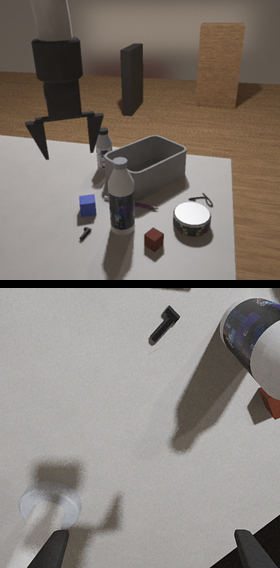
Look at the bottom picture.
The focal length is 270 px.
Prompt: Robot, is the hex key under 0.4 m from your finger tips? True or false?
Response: True

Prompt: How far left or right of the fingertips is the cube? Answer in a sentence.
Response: It's 0.141 m right.

